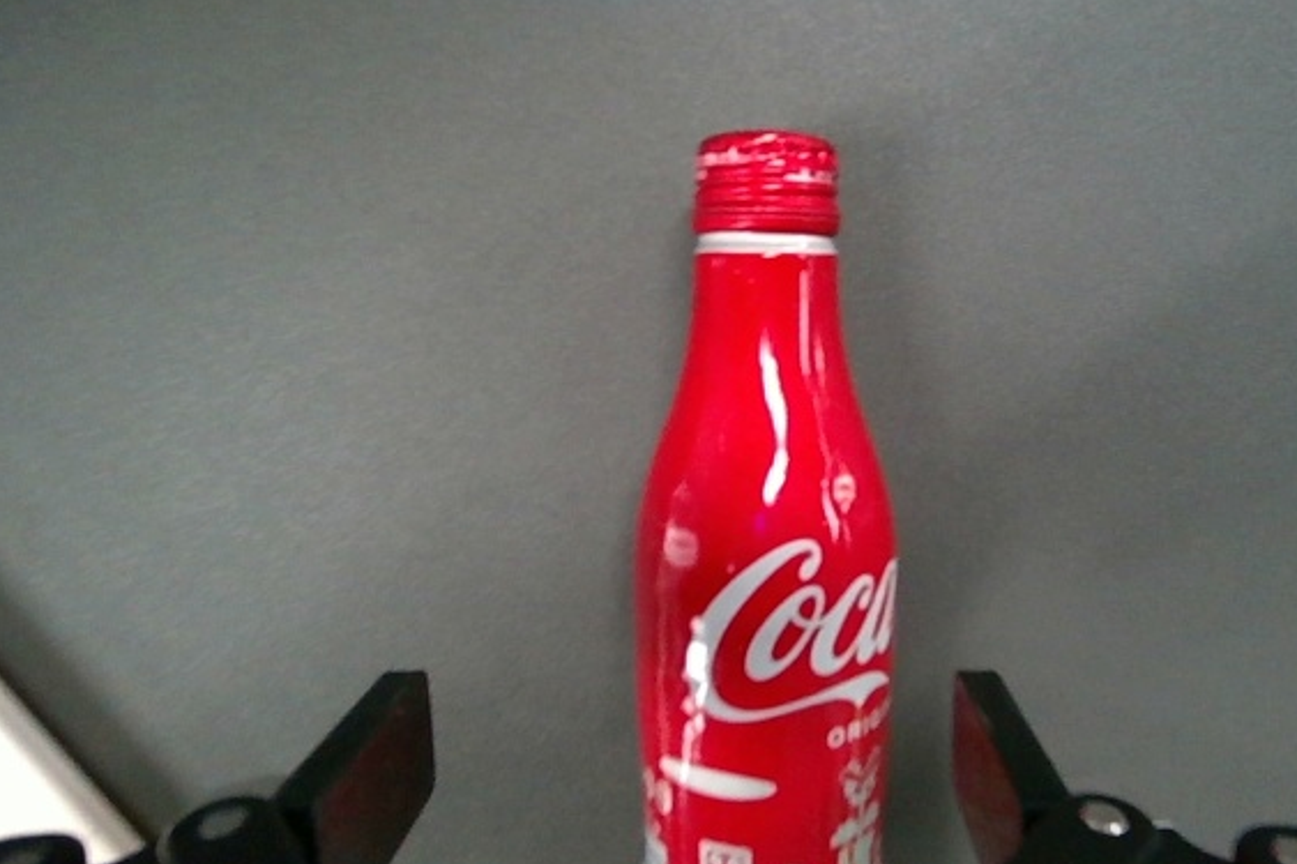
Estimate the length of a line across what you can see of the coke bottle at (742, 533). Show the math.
Real size ≈ 4.7 cm
Edges: (639, 533), (894, 533)
Size in the image = 894 − 639 = 255 px
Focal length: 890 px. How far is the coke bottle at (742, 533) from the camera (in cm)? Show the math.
Distance = focal length × real size ÷ size in the image = 890 × 4.7 ÷ 255 = 16.4 cm
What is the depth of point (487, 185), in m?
0.194
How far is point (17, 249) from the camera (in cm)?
19.8
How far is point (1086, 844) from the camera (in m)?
0.090
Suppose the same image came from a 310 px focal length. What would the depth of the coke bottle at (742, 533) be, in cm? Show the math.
Distance = focal length × real size ÷ size in the image = 310 × 4.7 ÷ 255 = 5.7 cm
